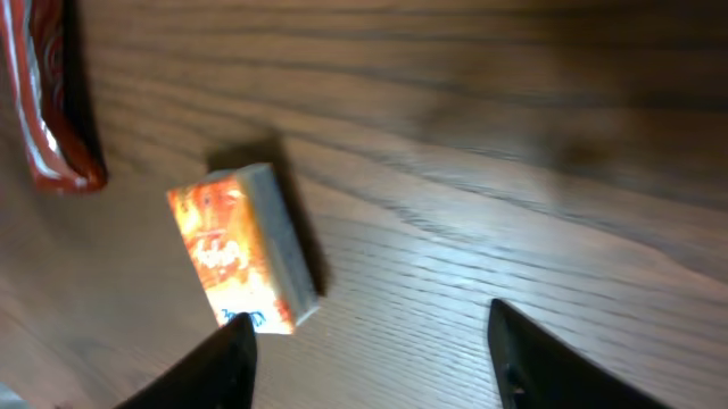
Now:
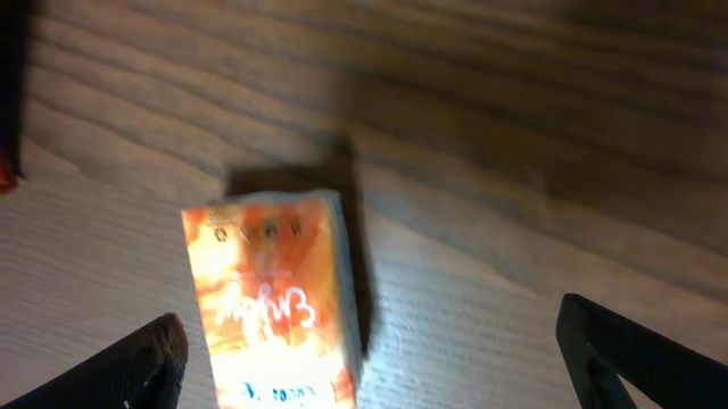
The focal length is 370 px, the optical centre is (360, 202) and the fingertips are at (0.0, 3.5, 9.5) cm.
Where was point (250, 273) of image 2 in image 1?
[205, 232]
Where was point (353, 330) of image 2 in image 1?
[295, 272]
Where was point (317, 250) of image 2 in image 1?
[237, 212]
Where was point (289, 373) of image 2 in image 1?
[244, 302]
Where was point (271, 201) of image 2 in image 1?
[212, 178]
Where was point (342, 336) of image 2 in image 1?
[273, 276]
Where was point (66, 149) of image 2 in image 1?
[123, 155]
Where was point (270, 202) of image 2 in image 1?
[210, 179]
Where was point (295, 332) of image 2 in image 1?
[240, 273]
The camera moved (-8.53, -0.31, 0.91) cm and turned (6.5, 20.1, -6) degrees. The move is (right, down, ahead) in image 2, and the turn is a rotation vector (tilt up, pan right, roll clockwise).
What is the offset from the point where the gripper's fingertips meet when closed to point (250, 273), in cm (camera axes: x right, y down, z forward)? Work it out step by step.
Same point in image 1: (205, 232)
Lens distortion: small
Without the rotation = (205, 232) rotated by (-6.5, -20.1, 6) degrees = (7, 260)
Disparity in x = 7 - 250 = -243 px
Pixels from centre = 7 - 360 = -353 px
Depth = (focal length × move right - pixels from centre × move ahead) / disparity = (370 × (-8.53) - (-353) × 0.91) / (-243) = (-3156.1 - (-321.23)) / (-243) = -2834.87 / (-243) = 11.7 cm
Right of the camera = (x - centre x) × depth / focal length = (250 - 360) × 11.7 / 370 = -3.5 cm
Down from the camera = (y - centre y) × depth / focal length = (273 - 202) × 11.7 / 370 = 2.2 cm
Offset = (right, down, depth) - fingertips = (-3.5, 2.2, 11.7) - (0.0, 3.5, 9.5) = (-3.5, -1.3, 2.2) cm
Between the fingers? no
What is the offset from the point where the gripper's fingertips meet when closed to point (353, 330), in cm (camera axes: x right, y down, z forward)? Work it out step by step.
Same point in image 1: (295, 272)
Lens distortion: small
Without the rotation = (295, 272) rotated by (-6.5, -20.1, 6) degrees = (130, 314)
Disparity in x = 130 - 353 = -223 px
Pixels from centre = 130 - 360 = -230 px
Depth = (focal length × move right - pixels from centre × move ahead) / disparity = (370 × (-8.53) - (-230) × 0.91) / (-223) = (-3156.1 - (-209.3)) / (-223) = -2946.8 / (-223) = 13.2 cm
Right of the camera = (x - centre x) × depth / focal length = (353 - 360) × 13.2 / 370 = -0.2 cm
Down from the camera = (y - centre y) × depth / focal length = (330 - 202) × 13.2 / 370 = 4.6 cm
Offset = (right, down, depth) - fingertips = (-0.2, 4.6, 13.2) - (0.0, 3.5, 9.5) = (-0.2, 1.1, 3.7) cm
Between the fingers? no
